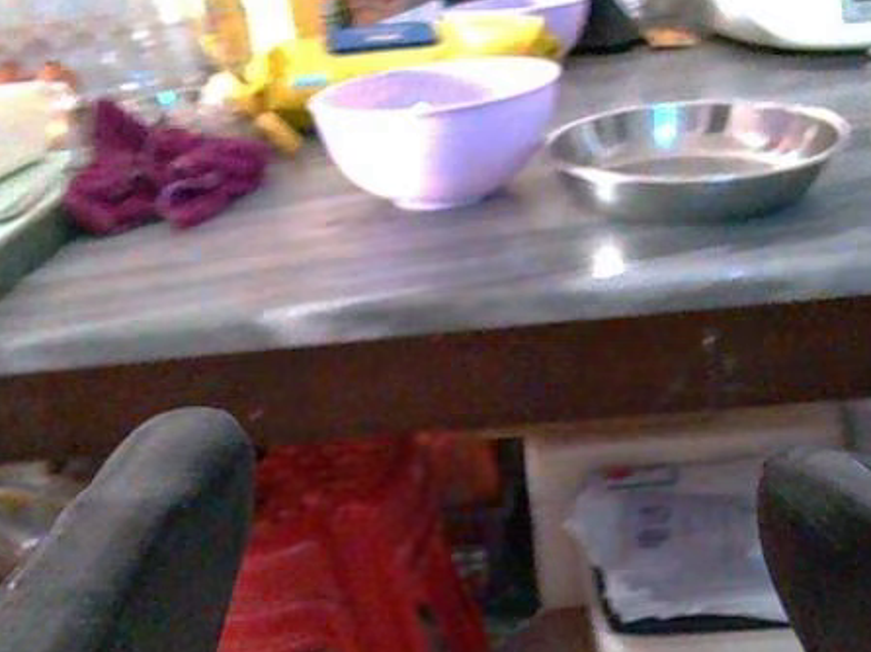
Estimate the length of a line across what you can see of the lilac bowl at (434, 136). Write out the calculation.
Real size ≈ 12.6 cm
Endpoints: (330, 156), (551, 115)
Apparent size = √((551 − 330)² + (156 − 115)²) = 225 px
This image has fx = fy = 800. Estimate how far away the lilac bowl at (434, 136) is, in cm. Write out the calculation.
Distance from the camera = focal length × real size ÷ apparent size = 800 × 12.6 ÷ 225 = 44.8 cm
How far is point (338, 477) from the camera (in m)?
0.69
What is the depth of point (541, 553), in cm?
104.1
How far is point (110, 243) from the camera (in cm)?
50.0
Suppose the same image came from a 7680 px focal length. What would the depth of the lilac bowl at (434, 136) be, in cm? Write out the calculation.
Distance from the camera = focal length × real size ÷ apparent size = 7680 × 12.6 ÷ 225 = 430.1 cm
